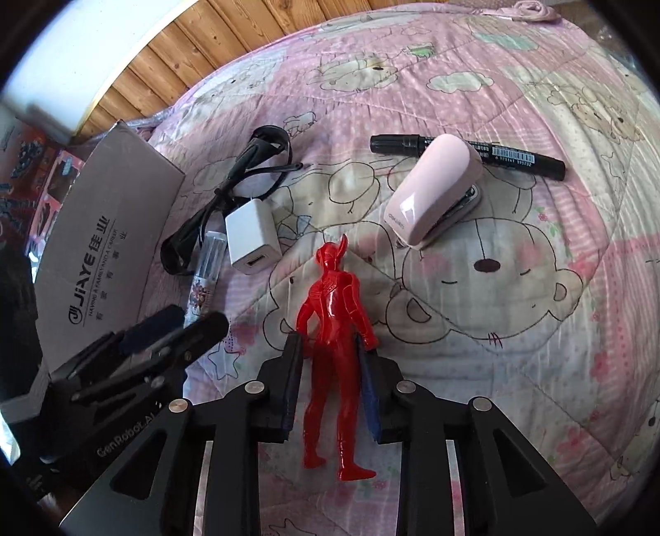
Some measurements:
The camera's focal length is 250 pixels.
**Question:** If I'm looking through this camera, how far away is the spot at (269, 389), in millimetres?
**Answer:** Approximately 78 millimetres.

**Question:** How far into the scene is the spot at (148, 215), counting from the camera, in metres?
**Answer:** 0.224 metres or so.

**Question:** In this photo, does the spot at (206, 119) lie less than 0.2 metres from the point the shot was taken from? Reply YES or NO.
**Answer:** NO

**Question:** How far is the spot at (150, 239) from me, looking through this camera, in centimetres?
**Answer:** Somewhere near 22.9 centimetres.

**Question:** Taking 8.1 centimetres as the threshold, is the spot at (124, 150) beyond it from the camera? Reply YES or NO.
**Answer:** YES

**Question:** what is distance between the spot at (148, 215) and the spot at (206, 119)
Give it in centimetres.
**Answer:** My estimate is 21.2 centimetres.

